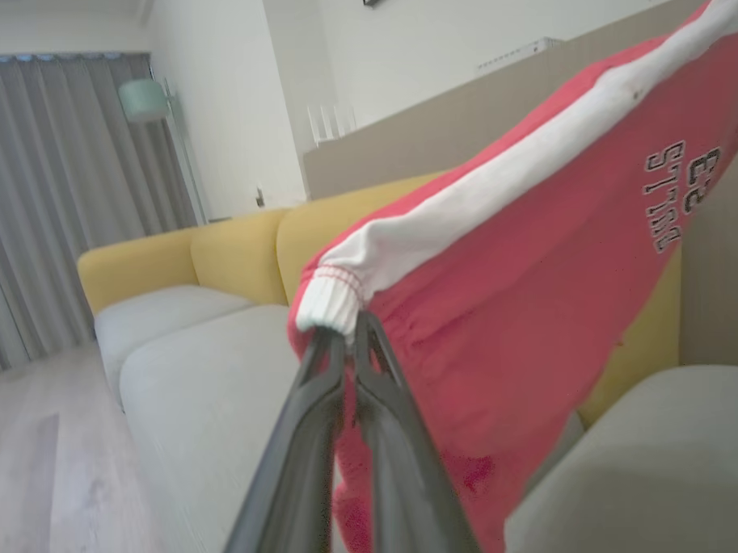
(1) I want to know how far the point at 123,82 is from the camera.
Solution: 9.6 ft.
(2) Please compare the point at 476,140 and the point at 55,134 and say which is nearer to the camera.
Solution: The point at 476,140.
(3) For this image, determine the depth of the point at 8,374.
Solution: 7.6 ft.
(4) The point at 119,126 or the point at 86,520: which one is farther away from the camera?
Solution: The point at 119,126.
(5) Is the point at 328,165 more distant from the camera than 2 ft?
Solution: Yep.
